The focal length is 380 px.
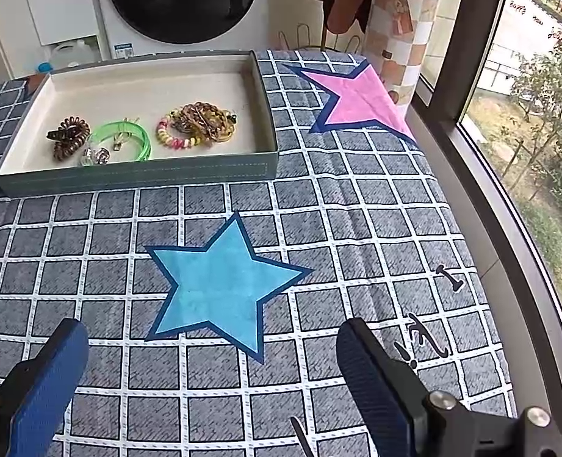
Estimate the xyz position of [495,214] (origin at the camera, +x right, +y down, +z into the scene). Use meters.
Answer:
(0.581, -0.035, 0.888)

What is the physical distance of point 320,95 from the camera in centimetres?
46.7

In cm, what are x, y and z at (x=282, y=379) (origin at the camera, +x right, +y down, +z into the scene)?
(0.4, 10.8, 25.6)

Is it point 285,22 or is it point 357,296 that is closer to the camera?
point 357,296

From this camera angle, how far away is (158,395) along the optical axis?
23.7 cm

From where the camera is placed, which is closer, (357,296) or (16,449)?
(16,449)

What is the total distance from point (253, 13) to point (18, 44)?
2.663ft

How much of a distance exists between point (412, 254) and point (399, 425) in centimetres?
27.5

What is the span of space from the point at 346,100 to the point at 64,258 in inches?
15.12

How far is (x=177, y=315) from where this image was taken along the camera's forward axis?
27.5 centimetres

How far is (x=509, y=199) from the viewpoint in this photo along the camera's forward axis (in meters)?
0.93

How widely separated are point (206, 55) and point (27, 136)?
0.835 ft

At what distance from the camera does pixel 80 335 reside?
3.82 inches

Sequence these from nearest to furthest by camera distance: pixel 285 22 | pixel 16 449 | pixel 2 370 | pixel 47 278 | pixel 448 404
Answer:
1. pixel 16 449
2. pixel 448 404
3. pixel 2 370
4. pixel 47 278
5. pixel 285 22

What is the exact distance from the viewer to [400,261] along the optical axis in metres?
0.33

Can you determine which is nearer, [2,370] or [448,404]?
[448,404]

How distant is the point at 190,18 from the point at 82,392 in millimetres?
1220

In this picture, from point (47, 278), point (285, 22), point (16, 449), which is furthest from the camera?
point (285, 22)

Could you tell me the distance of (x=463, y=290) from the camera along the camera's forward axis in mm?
314

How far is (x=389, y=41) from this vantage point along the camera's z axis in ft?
2.78

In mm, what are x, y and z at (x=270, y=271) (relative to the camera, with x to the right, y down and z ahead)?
(-9, 35, 308)

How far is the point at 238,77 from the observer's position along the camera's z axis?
0.47m

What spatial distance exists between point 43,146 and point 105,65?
14.7 cm
